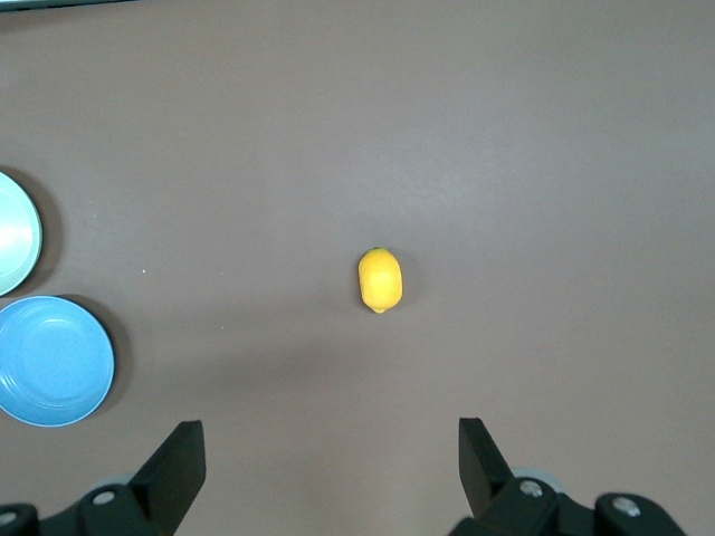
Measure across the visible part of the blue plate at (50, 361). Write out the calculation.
Actual size ≈ 19.3 cm
Edges: (58, 297), (58, 426)
Size in pixels = 426 − 297 = 129 px
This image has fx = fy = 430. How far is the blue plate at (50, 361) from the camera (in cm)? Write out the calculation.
Depth = focal length × actual size ÷ size in pixels = 430 × 19.3 ÷ 129 = 64.3 cm
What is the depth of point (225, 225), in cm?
63.7
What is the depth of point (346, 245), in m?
0.638
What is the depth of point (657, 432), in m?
0.657
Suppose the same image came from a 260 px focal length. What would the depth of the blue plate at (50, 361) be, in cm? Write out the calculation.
Depth = focal length × actual size ÷ size in pixels = 260 × 19.3 ÷ 129 = 38.9 cm
